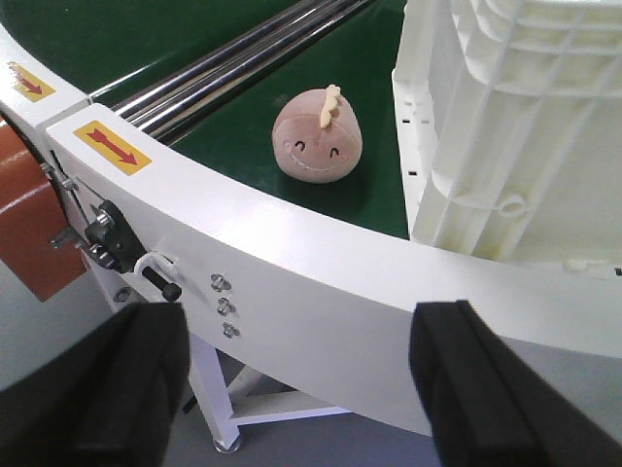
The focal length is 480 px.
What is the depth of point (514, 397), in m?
0.079
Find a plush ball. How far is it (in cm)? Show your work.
Location: (316, 131)
Edges: (304, 92), (327, 182)
Size in the image = √((327 − 304)² + (182 − 92)²) = 93 px
Actual size ≈ 8.2 cm
Distance = focal length × actual size / size in the image = 480 × 8.2 / 93 = 42.3 cm
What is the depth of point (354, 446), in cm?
102.2
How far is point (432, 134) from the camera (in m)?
0.462
